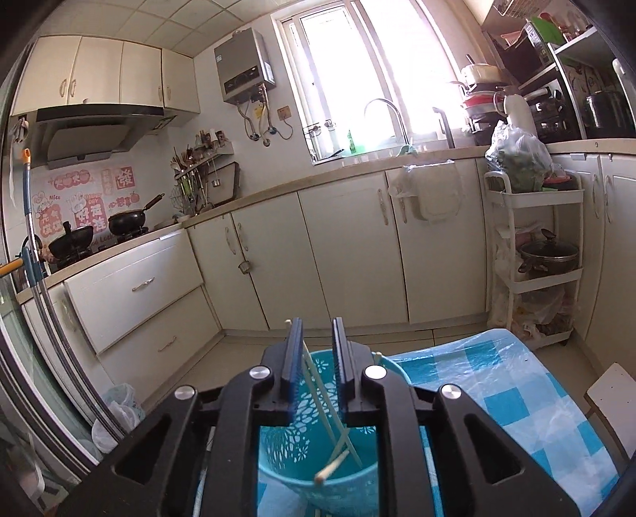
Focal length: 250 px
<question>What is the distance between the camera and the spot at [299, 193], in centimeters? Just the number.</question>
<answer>99.0</answer>
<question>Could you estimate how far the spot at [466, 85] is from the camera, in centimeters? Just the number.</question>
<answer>88.2</answer>
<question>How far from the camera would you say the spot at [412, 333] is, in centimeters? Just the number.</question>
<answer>106.7</answer>
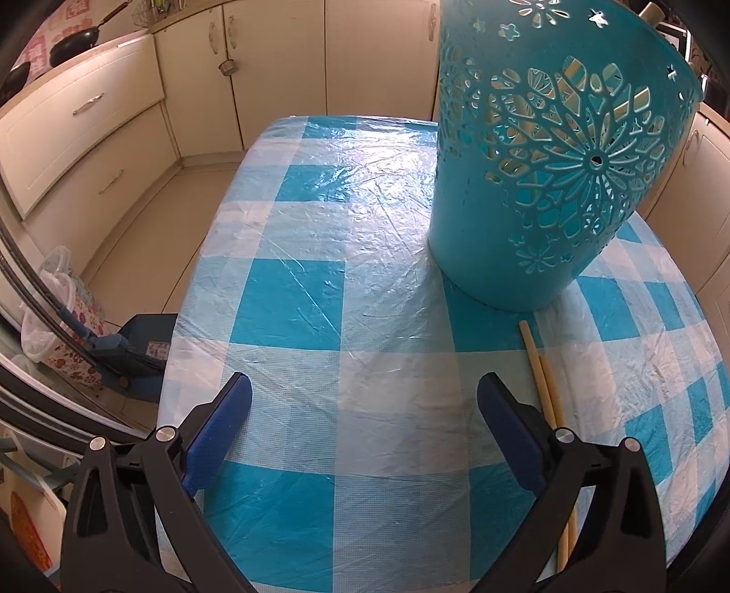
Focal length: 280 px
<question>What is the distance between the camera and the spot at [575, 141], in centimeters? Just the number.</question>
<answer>6.1</answer>
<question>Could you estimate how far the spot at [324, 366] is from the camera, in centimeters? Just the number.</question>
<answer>12.4</answer>
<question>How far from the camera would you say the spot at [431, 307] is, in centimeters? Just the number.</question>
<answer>14.5</answer>
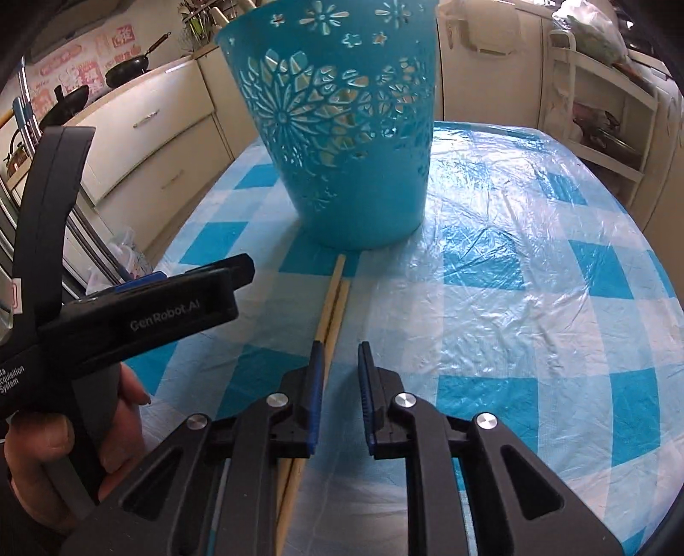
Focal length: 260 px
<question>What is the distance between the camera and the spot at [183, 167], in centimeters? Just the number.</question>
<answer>100.5</answer>
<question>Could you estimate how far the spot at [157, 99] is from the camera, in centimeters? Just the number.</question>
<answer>69.5</answer>
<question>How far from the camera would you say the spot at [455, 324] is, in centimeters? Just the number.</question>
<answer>13.2</answer>
